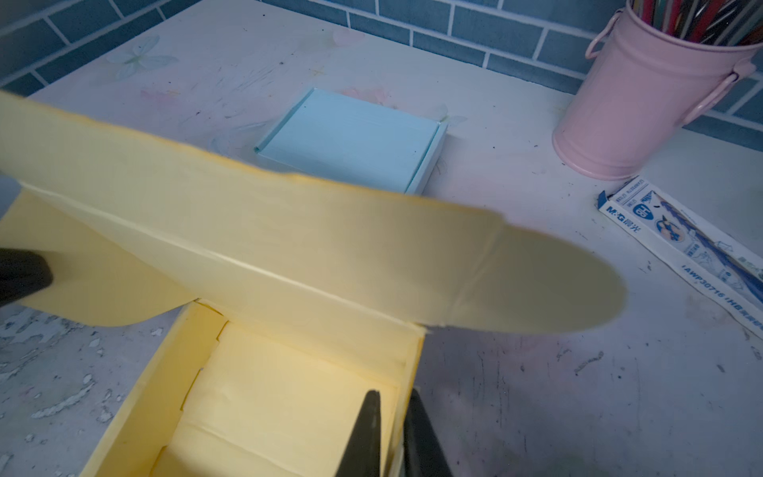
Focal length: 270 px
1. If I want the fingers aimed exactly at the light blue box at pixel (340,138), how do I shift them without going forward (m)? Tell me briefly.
About 0.042 m left and 0.061 m up.
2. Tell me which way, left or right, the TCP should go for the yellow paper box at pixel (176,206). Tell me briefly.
The yellow paper box at pixel (176,206)? left.
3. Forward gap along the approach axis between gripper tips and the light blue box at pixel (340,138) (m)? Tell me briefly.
0.213 m along the approach axis.
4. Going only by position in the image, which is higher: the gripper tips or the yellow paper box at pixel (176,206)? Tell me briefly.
In the image, the yellow paper box at pixel (176,206) appears higher than the gripper tips.
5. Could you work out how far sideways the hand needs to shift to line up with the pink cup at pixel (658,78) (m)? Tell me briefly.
Maybe 0.205 m right.
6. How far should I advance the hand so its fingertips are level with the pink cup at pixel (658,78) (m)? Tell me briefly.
Still 0.171 m.
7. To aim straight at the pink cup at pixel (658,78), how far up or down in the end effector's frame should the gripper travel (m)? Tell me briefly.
Approximately 0.105 m up.
